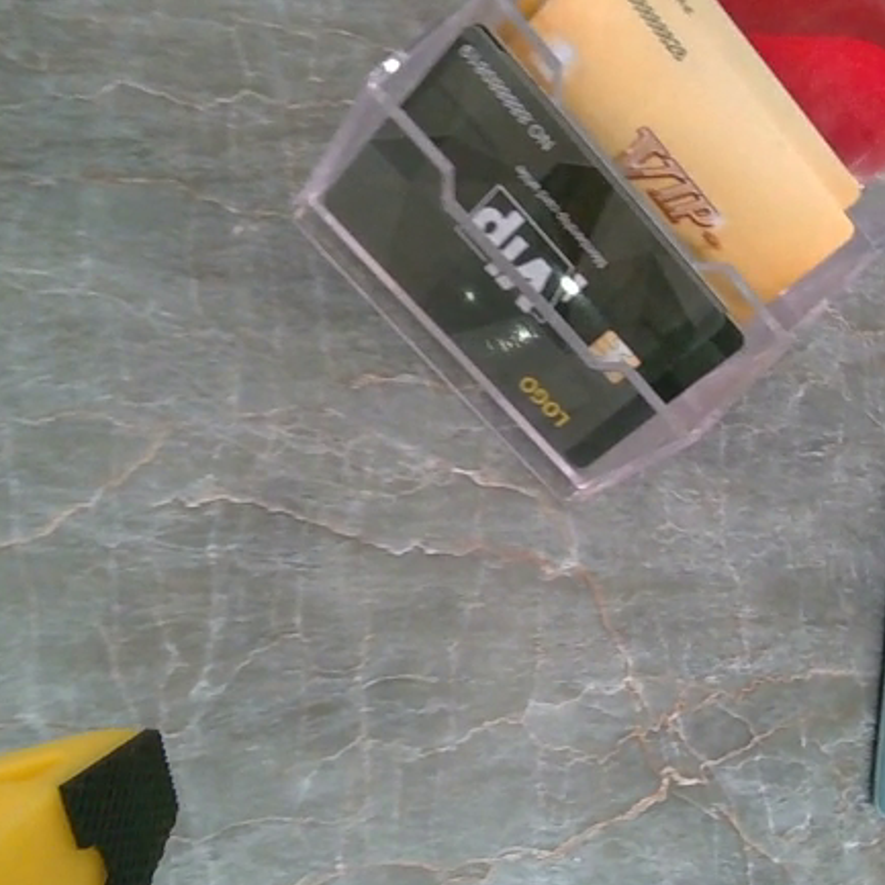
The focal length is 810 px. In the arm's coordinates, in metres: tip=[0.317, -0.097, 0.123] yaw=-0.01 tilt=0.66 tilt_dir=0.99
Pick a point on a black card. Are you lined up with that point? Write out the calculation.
Black card: pixel (583, 244)
Where the gripper would land, going straight down: (389, 651)
Error right in the picture: about 0.036 m
Error up in the picture: about 0.094 m
Picture right, in the arm's axes = (cos(yaw), sin(yaw)) = (cos(-0.01), sin(-0.01)) = (1.000, -0.010)
Picture up, in the arm's axes = (-sin(yaw), cos(yaw)) = (0.010, 1.000)
Move = error right * picture right + error up * picture up = 0.036 * (1.000, -0.010) + 0.094 * (0.010, 1.000) = (0.037, 0.094) m
New position = tip + move = (0.317, -0.097) + (0.037, 0.094) = (0.354, -0.003) m
Length of the move = sqrt(0.037^2 + 0.094^2) = 0.101 m
Lined up (within 0.02 m)? 0.101 >= 0.02, so no
